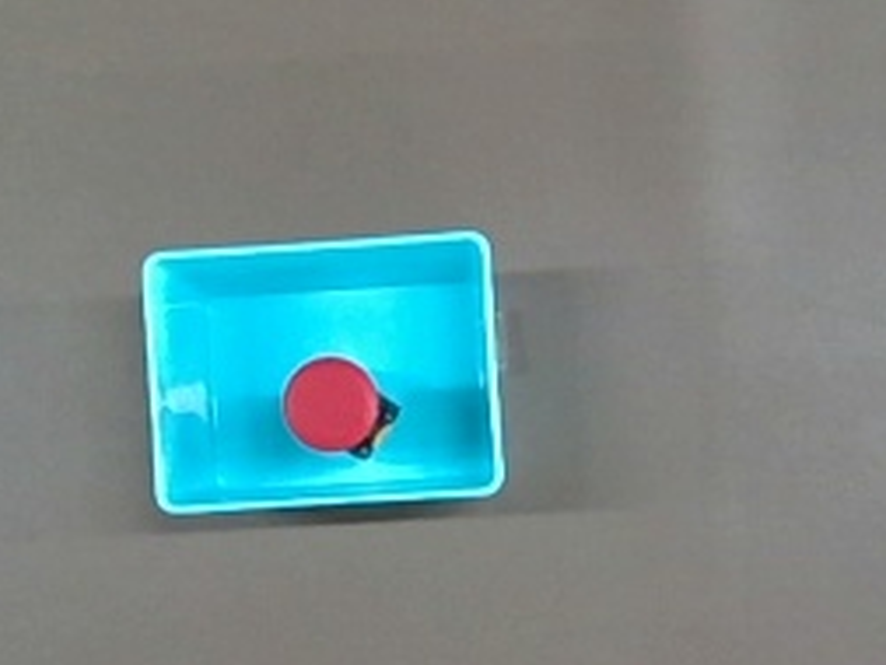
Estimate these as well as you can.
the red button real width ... 1.5in
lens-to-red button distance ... 21.4in
